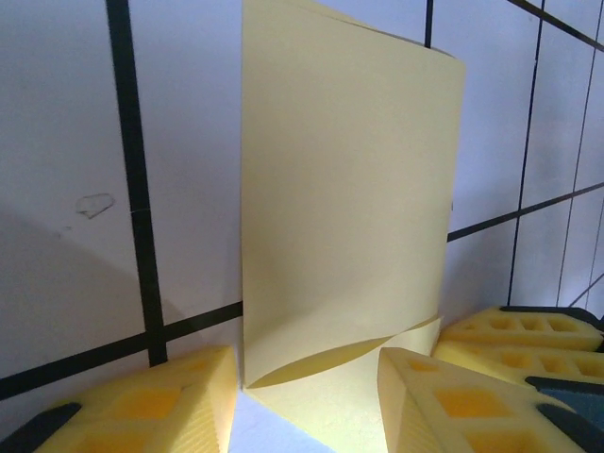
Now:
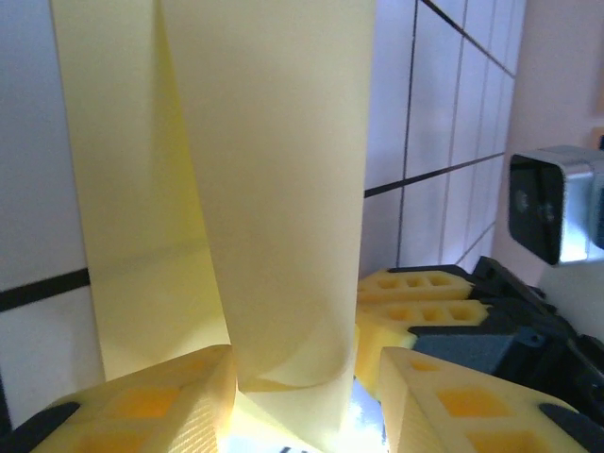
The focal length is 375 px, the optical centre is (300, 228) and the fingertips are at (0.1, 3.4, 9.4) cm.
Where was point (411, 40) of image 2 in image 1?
[532, 64]
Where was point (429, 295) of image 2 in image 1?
[550, 342]
